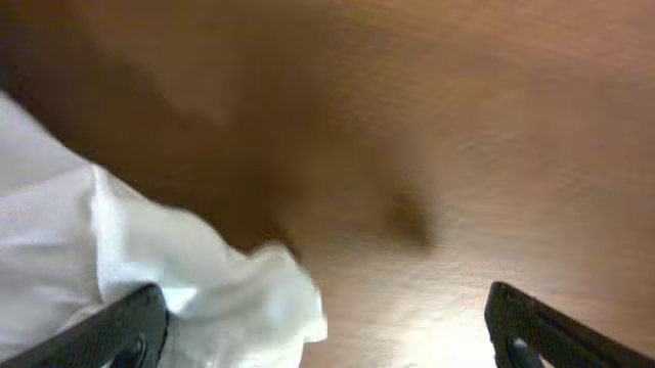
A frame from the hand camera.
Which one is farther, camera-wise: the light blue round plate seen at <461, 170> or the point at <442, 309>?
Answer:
No light blue round plate in view.
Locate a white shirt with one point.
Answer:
<103, 257>
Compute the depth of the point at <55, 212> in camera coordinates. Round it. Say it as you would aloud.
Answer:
Nine centimetres.
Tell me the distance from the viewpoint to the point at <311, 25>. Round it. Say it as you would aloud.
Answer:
Eleven centimetres.
